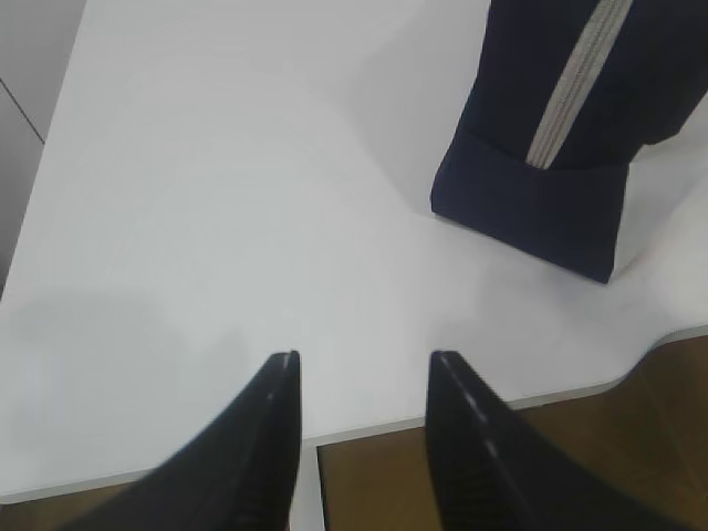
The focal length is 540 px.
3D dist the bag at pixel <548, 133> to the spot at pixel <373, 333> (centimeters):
16.6
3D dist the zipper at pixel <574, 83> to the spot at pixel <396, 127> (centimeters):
21.6
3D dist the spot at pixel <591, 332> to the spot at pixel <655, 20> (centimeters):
18.8
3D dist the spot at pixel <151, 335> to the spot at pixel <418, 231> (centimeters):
20.6
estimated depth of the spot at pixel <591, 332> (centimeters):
35.4
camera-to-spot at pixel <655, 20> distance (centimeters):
25.9
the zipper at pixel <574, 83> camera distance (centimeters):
28.9
